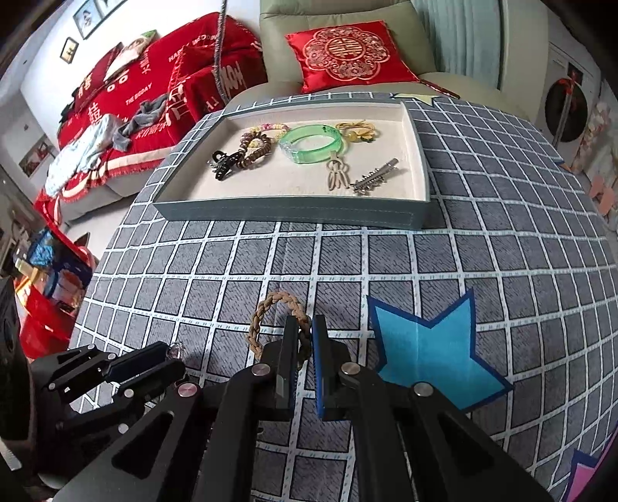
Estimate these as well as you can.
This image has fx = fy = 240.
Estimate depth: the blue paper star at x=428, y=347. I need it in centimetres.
13.8
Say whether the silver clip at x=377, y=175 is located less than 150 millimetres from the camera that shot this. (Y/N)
N.
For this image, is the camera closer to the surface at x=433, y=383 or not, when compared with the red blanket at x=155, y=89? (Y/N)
Y.
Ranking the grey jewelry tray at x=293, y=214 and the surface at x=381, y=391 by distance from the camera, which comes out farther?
grey jewelry tray at x=293, y=214
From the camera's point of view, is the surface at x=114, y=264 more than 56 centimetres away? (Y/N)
N.
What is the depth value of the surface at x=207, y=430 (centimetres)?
6.0
